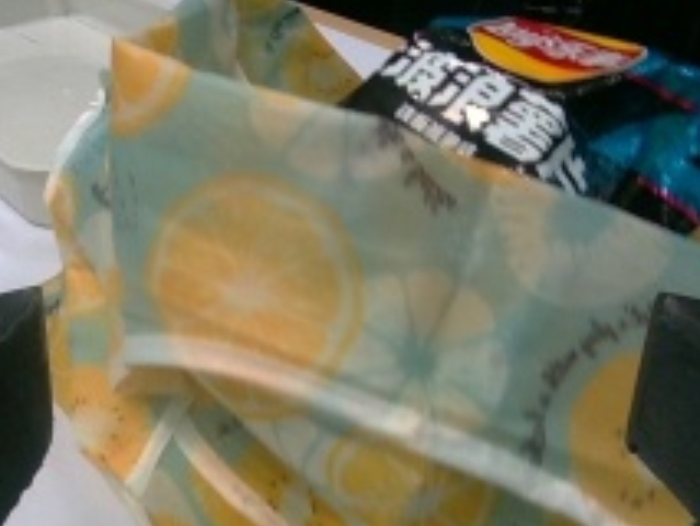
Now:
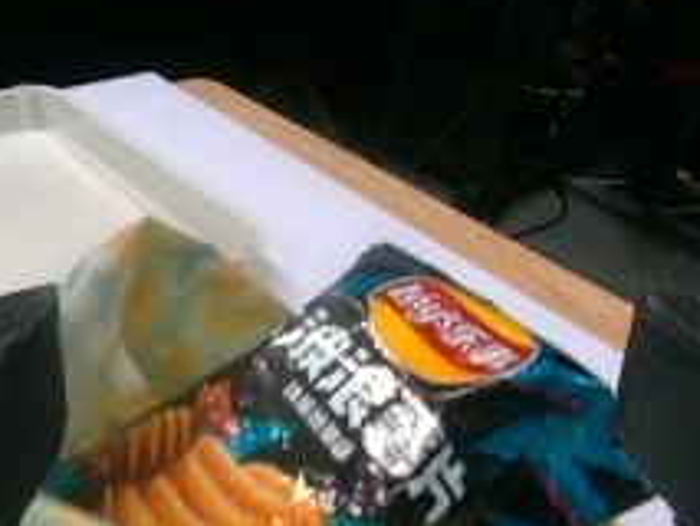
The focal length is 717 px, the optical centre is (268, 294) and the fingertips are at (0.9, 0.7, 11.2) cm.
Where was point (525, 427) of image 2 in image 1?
[636, 132]
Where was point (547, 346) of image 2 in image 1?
[655, 50]
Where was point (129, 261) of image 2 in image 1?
[233, 3]
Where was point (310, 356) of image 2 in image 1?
[419, 79]
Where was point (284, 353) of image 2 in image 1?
[392, 82]
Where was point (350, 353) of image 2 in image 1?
[459, 69]
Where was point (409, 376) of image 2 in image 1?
[523, 80]
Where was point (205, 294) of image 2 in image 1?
[292, 66]
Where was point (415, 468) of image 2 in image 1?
[543, 153]
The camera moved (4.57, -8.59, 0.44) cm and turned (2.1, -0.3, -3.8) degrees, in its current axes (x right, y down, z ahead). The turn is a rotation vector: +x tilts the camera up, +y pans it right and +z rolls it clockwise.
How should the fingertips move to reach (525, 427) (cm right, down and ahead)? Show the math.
Same point in image 1: (636, 132)
Lens distortion: small
With the camera's turn undone = (636, 132) rotated by (-2.1, 0.3, 3.8) degrees = (647, 184)
Parallax in y = 184 - 427 = -243 px
Pixels from centre = 184 - 294 = -110 px
Depth = (focal length × move down - pixels from centre × move ahead) / parallax = (717 × (-8.59) - (-110) × 0.44) / (-243) = (-6159.03 - (-48.4)) / (-243) = -6110.63 / (-243) = 25.1 cm
Right of the camera = (x - centre x) × depth / focal length = (525 - 268) × 25.1 / 717 = 9.0 cm
Down from the camera = (y - centre y) × depth / focal length = (427 - 294) × 25.1 / 717 = 4.7 cm
Offset = (right, down, depth) - fingertips = (9.0, 4.7, 25.1) - (0.9, 0.7, 11.2) = (8.1, 4.0, 13.9) cm
Would closing now pinch that exact spot? no
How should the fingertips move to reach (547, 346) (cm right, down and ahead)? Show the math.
Same point in image 1: (655, 50)
Lens distortion: small
With the camera's turn undone = (655, 50) rotated by (-2.1, 0.3, 3.8) degrees = (670, 104)
Parallax in y = 104 - 346 = -242 px
Pixels from centre = 104 - 294 = -190 px
Depth = (focal length × move down - pixels from centre × move ahead) / parallax = (717 × (-8.59) - (-190) × 0.44) / (-242) = (-6159.03 - (-83.6)) / (-242) = -6075.43 / (-242) = 25.1 cm
Right of the camera = (x - centre x) × depth / focal length = (547 - 268) × 25.1 / 717 = 9.8 cm
Down from the camera = (y - centre y) × depth / focal length = (346 - 294) × 25.1 / 717 = 1.8 cm
Offset = (right, down, depth) - fingertips = (9.8, 1.8, 25.1) - (0.9, 0.7, 11.2) = (8.9, 1.1, 13.9) cm
Would closing now pinch that exact spot? no
